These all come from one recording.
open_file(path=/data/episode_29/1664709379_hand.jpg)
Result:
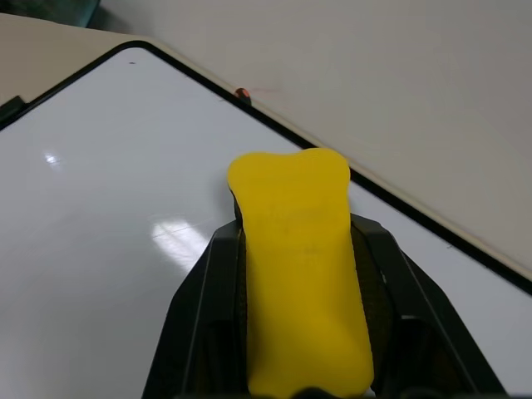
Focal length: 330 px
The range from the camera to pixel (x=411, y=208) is 4.9 inches.
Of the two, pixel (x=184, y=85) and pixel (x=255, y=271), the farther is pixel (x=184, y=85).
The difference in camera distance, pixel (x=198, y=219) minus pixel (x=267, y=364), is 2.1 inches.
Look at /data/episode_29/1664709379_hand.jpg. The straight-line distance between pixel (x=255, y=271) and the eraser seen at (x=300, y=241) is 0.6 inches.
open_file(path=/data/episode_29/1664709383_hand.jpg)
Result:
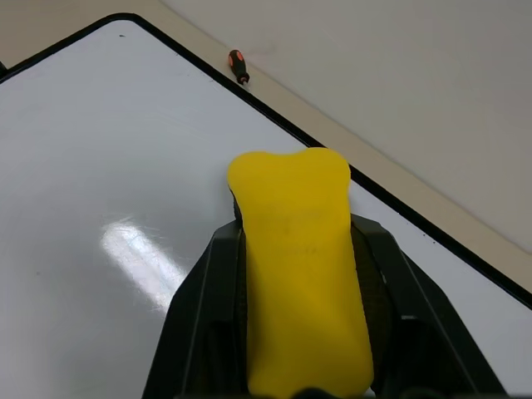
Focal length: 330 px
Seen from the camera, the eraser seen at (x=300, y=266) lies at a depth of 3.2 inches.
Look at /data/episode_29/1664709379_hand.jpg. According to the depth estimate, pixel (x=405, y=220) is 4.7 inches from the camera.
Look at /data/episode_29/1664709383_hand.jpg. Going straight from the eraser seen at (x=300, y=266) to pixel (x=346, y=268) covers 0.5 inches.
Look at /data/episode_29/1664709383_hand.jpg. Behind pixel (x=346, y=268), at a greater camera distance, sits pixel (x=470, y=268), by 0.9 inches.
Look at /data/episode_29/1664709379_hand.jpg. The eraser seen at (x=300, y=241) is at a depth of 3.5 inches.
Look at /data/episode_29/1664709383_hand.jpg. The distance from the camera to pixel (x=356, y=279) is 3.2 inches.
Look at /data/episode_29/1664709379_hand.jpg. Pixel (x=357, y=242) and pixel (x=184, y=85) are 4.4 inches apart.
